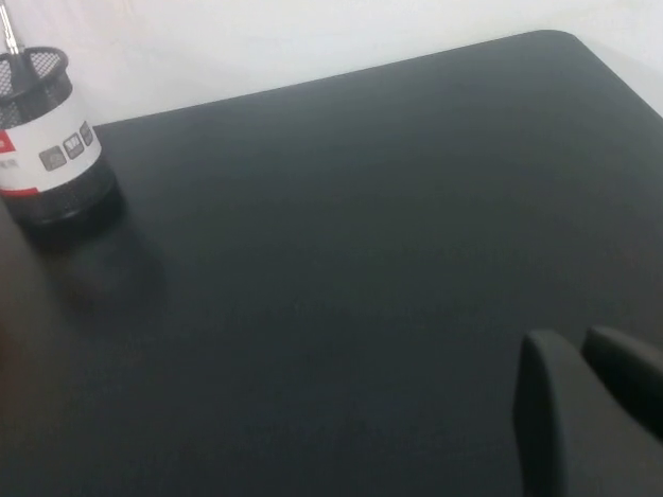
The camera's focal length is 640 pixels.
Looking at this photo, what's the depth of point (195, 59)? Round it. It's 59 cm away.
need distance point (271, 404) to point (548, 263)
Round it. 18 cm
What distance separates point (224, 341) from point (520, 278)? Round it. Around 17 cm.
For the log: distance between point (195, 59) and point (627, 67)? Round it. Close to 41 cm.
Estimate depth: point (271, 404). Round it. It's 32 cm away.
Depth reading at point (381, 463)? Round it. 29 cm.
